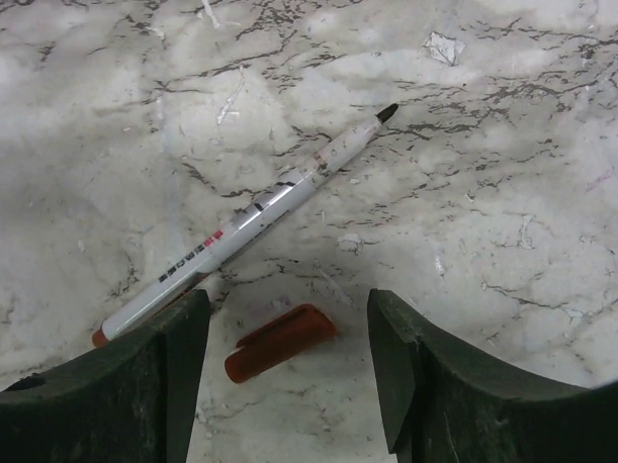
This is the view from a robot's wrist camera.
Operator: Along the camera's axes, how far is it from the uncapped pen at column 253, row 216 to the red-brown pen cap at column 279, row 342 in each of left/right, up/down and forward/back?
(A) 0.8 cm right, 4.4 cm down and 1.4 cm forward
(B) 0.8 cm right, 4.4 cm up and 1.4 cm forward
Robot: (A) 0.8 cm right, 4.4 cm down and 1.4 cm forward
Operator: Does the red-brown pen cap at column 279, row 342 measure over 3.4 cm across?
(A) Yes
(B) No
Robot: (B) No
